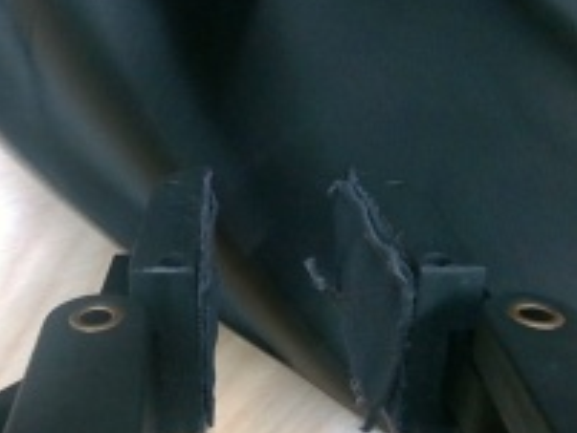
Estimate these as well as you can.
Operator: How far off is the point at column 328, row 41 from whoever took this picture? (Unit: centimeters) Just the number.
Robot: 18.3
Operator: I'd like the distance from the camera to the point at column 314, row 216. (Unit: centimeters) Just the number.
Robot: 17.5
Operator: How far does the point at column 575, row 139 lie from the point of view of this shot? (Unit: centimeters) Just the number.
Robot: 19.0
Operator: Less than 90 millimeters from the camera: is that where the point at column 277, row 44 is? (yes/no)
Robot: No.
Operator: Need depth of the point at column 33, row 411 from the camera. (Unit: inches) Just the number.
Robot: 2.4
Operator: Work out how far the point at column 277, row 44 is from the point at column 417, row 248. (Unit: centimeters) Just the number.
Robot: 10.9
